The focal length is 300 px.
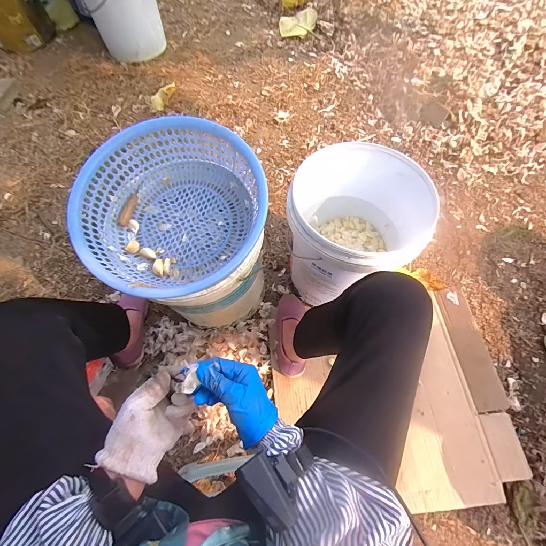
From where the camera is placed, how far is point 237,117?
4.021ft

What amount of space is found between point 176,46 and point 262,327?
1381 millimetres

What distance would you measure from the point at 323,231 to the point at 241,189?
355mm

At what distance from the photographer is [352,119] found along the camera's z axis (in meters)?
1.223

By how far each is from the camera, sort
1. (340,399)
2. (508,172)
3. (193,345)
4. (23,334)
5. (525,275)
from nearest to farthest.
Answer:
(340,399) < (23,334) < (193,345) < (525,275) < (508,172)

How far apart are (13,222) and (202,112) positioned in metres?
0.757

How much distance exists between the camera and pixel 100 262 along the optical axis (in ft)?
1.703

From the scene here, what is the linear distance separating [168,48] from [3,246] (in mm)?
1114

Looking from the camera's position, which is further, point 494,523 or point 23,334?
point 494,523

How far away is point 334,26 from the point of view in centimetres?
141.0

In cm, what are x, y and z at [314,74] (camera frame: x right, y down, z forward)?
(18.6, -88.2, 135.2)

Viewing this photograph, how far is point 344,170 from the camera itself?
27.39 inches

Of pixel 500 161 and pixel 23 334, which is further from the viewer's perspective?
pixel 500 161

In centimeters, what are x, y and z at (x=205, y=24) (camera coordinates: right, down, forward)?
(-32.9, -120.3, 149.2)

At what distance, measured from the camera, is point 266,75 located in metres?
1.346

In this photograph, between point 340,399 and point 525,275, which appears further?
point 525,275

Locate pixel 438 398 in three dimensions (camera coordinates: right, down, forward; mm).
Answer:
(424, 322, 762)

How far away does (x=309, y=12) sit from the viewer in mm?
1450

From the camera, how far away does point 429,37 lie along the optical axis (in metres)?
1.280

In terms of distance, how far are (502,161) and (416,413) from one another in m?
0.998

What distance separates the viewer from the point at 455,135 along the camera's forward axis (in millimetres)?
1139

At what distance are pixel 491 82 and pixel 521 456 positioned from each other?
133.8 centimetres

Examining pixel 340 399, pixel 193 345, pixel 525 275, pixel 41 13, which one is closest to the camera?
pixel 340 399
